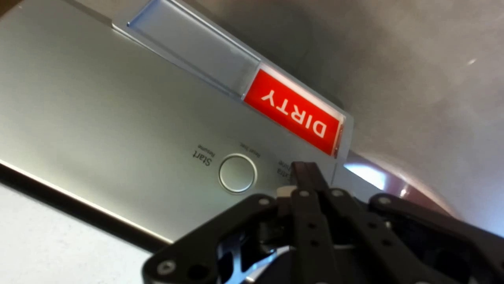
width (the round Start button) - 2.3 centimeters.
depth of the label - 21.0 centimeters.
the round Start button distance to camera - 16.6 centimeters.
